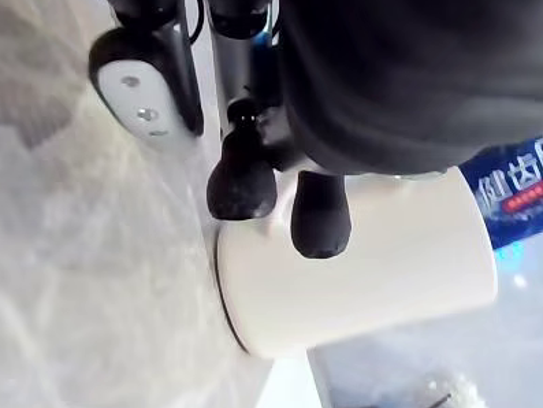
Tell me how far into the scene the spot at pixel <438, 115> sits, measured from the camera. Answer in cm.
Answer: 5.9
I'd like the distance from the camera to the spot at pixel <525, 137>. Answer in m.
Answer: 0.065
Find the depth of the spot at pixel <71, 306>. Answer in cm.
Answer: 9.0
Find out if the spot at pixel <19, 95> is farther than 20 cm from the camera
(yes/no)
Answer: no
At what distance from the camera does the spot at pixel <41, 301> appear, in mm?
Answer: 83
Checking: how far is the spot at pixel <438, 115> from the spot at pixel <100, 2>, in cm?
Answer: 14.9
